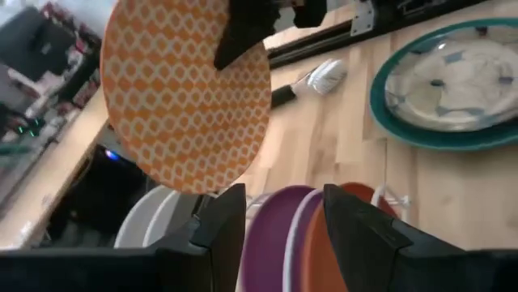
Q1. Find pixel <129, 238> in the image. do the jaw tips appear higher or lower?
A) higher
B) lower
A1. A

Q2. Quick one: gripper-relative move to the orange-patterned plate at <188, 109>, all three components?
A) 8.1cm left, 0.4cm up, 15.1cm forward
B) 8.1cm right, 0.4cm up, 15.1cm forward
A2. A

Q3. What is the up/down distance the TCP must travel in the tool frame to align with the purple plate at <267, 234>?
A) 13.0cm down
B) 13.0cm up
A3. A

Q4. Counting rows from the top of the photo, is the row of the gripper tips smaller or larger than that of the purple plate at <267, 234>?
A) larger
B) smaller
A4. B

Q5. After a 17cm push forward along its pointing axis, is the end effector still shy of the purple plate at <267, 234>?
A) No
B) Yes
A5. A

